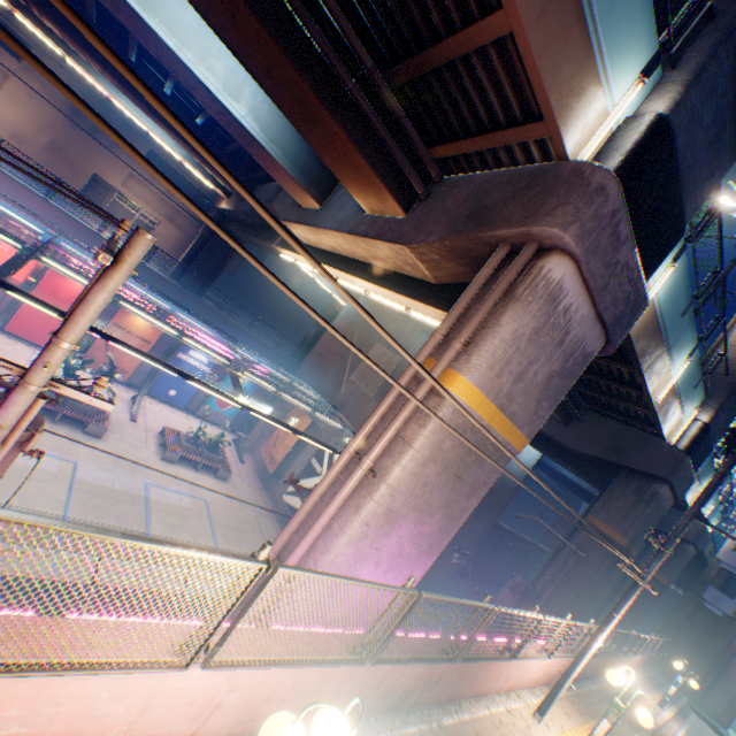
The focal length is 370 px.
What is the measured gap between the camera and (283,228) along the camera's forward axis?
167 centimetres

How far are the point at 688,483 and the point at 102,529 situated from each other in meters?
21.8

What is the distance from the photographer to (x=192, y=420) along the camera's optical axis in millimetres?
25562

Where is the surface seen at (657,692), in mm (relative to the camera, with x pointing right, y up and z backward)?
(14921, -16760, -18984)

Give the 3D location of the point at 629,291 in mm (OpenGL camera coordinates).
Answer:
(5451, 1593, -7668)

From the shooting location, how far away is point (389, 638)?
4918 mm

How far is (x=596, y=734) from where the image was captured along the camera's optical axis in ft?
27.3

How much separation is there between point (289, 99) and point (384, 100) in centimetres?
213

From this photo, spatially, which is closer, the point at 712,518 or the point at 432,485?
the point at 432,485

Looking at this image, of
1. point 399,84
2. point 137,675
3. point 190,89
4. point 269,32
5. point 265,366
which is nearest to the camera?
point 137,675

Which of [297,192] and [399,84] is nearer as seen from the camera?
[399,84]

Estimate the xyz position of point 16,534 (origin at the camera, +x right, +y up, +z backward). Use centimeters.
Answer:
(-1045, -494, -1095)

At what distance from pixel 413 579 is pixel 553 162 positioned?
7.38 metres

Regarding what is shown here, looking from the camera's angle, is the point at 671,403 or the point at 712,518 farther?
the point at 712,518

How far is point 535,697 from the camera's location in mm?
9711

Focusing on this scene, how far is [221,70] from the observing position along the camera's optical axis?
418 inches

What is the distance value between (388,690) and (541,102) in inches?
376

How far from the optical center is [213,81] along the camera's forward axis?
418 inches

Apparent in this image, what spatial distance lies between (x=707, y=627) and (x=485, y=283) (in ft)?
110

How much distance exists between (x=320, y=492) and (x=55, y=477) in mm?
12721

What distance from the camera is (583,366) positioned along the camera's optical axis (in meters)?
8.09

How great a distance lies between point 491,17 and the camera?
5324mm

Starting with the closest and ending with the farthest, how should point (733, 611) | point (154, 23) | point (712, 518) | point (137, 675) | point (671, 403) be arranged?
point (137, 675)
point (154, 23)
point (671, 403)
point (733, 611)
point (712, 518)
